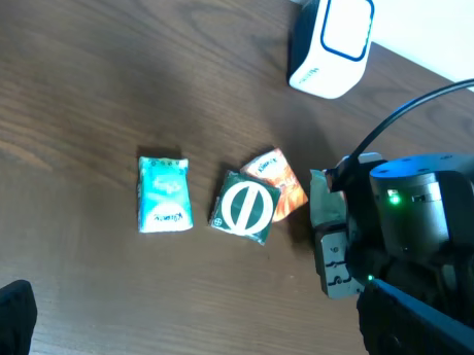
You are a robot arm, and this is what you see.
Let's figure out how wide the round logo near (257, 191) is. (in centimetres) 5.5 centimetres.
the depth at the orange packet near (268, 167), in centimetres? 39.0 centimetres.
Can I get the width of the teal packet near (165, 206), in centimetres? 4.9 centimetres.
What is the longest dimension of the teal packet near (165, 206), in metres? 0.072 metres.
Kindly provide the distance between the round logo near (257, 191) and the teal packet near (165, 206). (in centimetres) 10.1 centimetres.
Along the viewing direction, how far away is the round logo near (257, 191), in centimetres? 36.0 centimetres.
